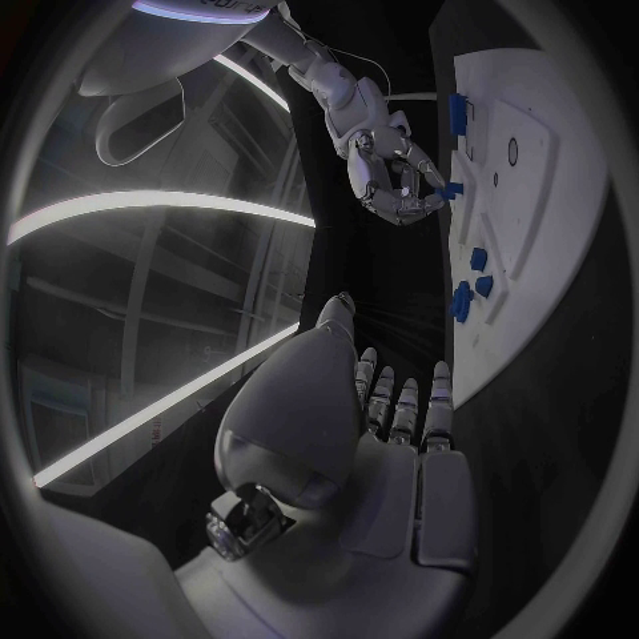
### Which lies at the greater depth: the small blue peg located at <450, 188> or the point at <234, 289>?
point at <234, 289>

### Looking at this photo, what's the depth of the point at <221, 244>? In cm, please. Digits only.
208.0

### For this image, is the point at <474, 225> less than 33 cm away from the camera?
Yes.

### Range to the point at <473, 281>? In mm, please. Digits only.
208

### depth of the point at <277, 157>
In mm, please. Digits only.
2678

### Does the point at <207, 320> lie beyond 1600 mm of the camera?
Yes.

